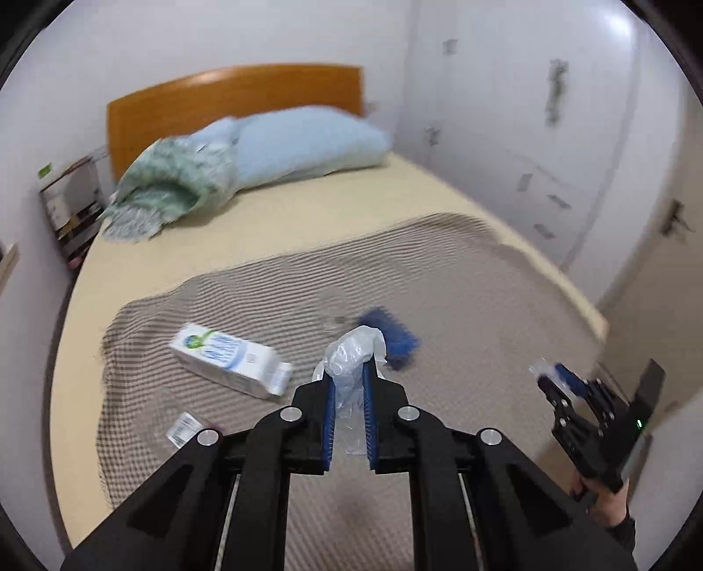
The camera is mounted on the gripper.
The spot at pixel <353, 263> appears at a camera distance of 29.8 inches.
From the viewpoint of this photo, the spot at pixel <399, 168> is 53.7 inches away.
The distance from the camera to the spot at pixel <267, 258> comes out to 29.4 inches.
The camera depth at the spot at pixel <551, 238> is 46.3 inches.
The spot at pixel <543, 171> is farther from the camera than the spot at pixel <421, 235> by 7.4 inches.
The distance of the spot at pixel <551, 238> from the spot at pixel <348, 65> is about 69.0 inches.
The camera depth at the spot at pixel <348, 65> is 55.5 inches.
